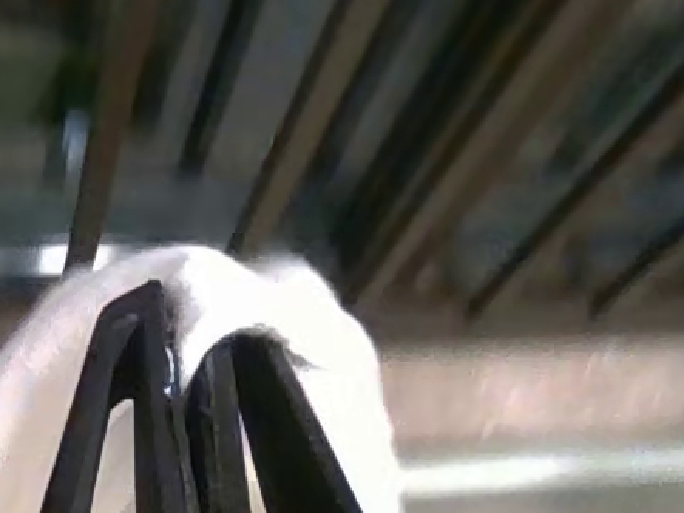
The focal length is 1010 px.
Taking 300 mm as the threshold, is the surface at (111,74) beyond it from the camera? Write 1 for yes and 0 for no. 1
What distance is there between the surface at (595,391) and the surface at (490,231)? Use a full sentence. The distance of the surface at (595,391) from the surface at (490,231) is about 254 mm.
Estimate, in the real 3D scene, the distance from the surface at (159,20) to the surface at (419,221). Use a full sentence. distance from the surface at (159,20) to the surface at (419,221) is roughly 302 mm
Depth check: which is nearer the camera, the surface at (490,231) or the surface at (595,391)? Use a full sentence. Measured from the camera, the closer of the surface at (490,231) and the surface at (595,391) is the surface at (490,231).
depth of the surface at (629,37)
Use a full sentence. Judging by eye, the surface at (629,37) is 758 mm from the camera.
Guess how far the surface at (578,343) is from the lens. Use a full sentence. In camera coordinates, the surface at (578,343) has a depth of 1090 mm.
As seen in the photo, which lies farther from the camera: the surface at (419,221) or the surface at (159,20)? Use a full sentence. Between the surface at (419,221) and the surface at (159,20), the object deeper in the scene is the surface at (419,221).
How much is the distance from the surface at (578,343) to the surface at (111,74)? Use a full sentence. The surface at (578,343) and the surface at (111,74) sit about 611 mm from each other.
